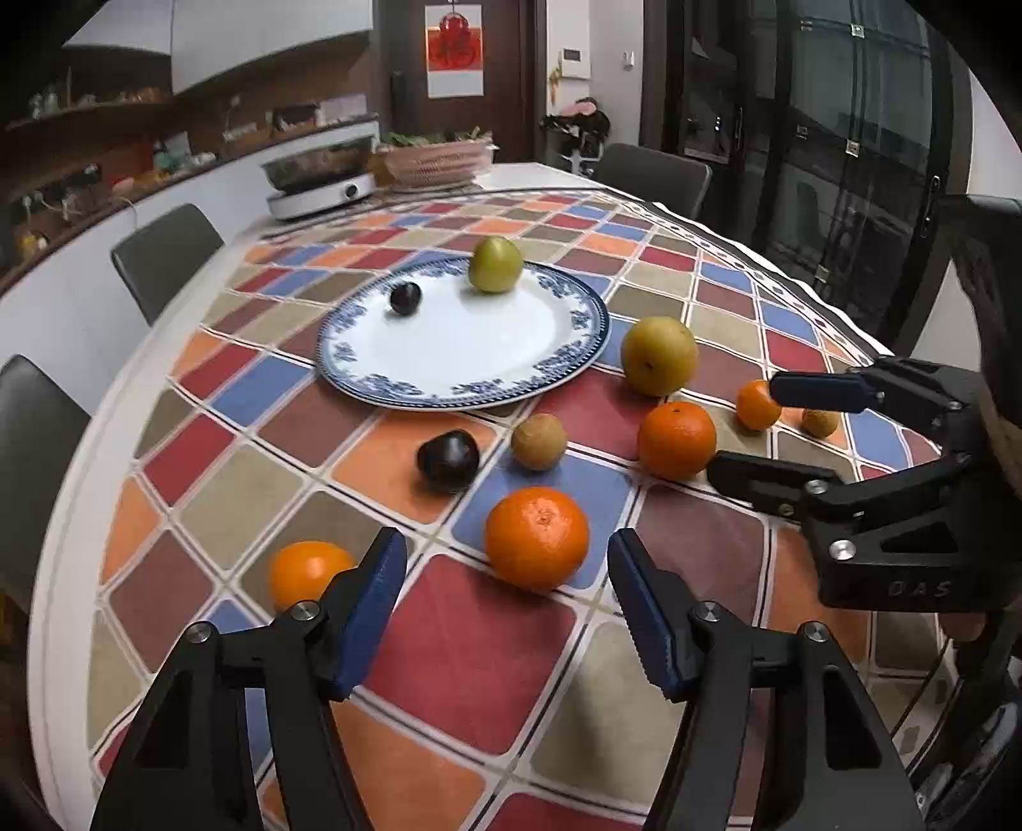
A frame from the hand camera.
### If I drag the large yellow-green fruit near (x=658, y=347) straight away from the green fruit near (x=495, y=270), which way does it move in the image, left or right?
right

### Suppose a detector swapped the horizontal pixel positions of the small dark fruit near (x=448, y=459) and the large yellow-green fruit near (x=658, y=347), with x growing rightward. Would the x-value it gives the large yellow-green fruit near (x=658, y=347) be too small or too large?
too small

